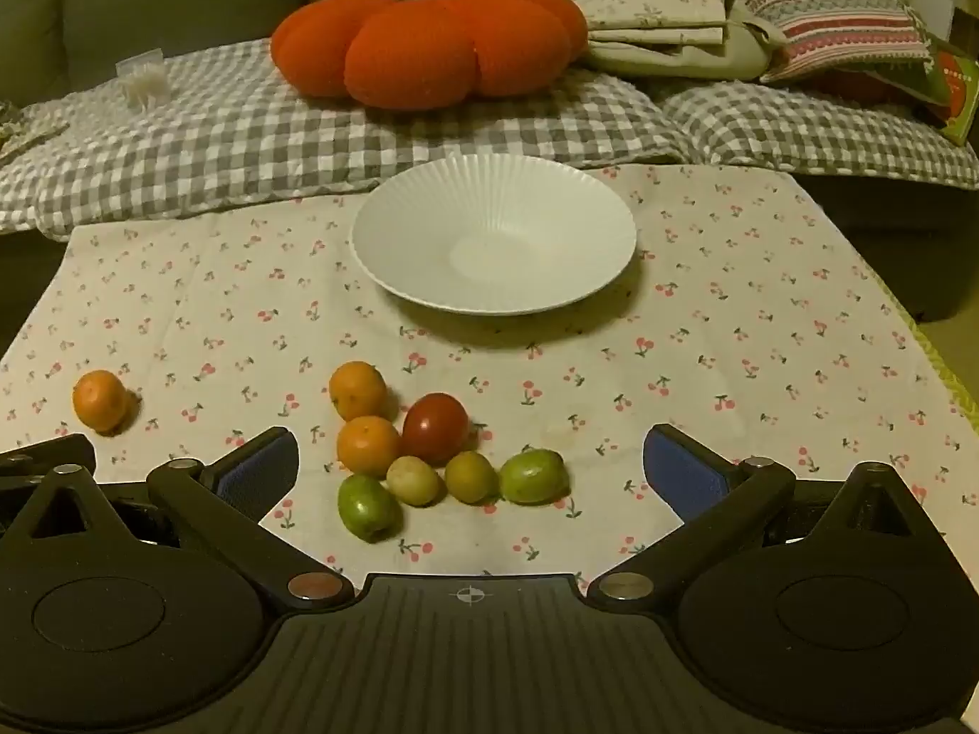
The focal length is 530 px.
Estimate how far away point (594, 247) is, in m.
0.389
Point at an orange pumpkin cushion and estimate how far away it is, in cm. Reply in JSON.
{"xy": [441, 40], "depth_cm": 45.2}
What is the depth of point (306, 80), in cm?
48.8
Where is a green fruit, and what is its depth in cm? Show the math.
Location: (536, 477)
Edges: (499, 476), (568, 476)
Size in the image = 568 − 499 = 69 px
Real size ≈ 3.5 cm
Depth = focal length × real size / size in the image = 530 × 3.5 / 69 = 26.9 cm
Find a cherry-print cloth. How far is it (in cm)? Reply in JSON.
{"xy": [746, 326], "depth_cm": 34.9}
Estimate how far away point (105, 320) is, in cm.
37.3
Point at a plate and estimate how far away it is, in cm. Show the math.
Location: (461, 233)
Edges: (352, 234), (636, 234)
Size in the image = 636 − 352 = 284 px
Real size ≈ 20.9 cm
Depth = focal length × real size / size in the image = 530 × 20.9 / 284 = 39.0 cm
